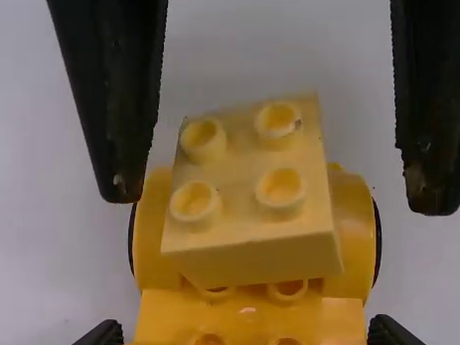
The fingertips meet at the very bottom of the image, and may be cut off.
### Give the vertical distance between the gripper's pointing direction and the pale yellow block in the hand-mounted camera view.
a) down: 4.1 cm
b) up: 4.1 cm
b

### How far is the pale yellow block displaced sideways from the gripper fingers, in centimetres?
right: 0.1 cm

